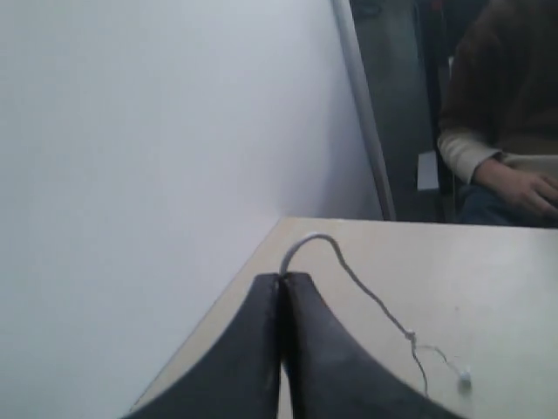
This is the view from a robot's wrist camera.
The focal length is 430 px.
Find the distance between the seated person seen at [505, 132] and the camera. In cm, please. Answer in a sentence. Seen from the camera, the seated person seen at [505, 132] lies at a depth of 103.8 cm.
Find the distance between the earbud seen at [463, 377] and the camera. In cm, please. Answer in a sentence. Seen from the camera, the earbud seen at [463, 377] lies at a depth of 53.6 cm.
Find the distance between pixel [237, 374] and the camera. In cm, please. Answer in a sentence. Seen from the camera, pixel [237, 374] lies at a depth of 7.0 cm.
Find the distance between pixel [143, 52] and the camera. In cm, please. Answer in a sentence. Seen from the camera, pixel [143, 52] lies at a depth of 64.8 cm.
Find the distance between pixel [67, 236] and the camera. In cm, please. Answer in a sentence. Seen from the camera, pixel [67, 236] lies at a depth of 55.9 cm.
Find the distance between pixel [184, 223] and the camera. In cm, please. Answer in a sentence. Seen from the camera, pixel [184, 223] lies at a depth of 73.1 cm.
